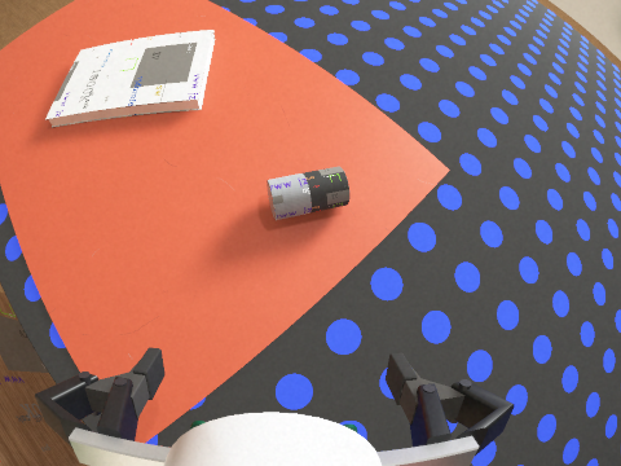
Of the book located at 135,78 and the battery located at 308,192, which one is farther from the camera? The book
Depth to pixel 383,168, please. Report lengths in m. 0.305 m
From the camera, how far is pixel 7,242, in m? 0.238 m
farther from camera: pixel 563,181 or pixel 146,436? Pixel 563,181
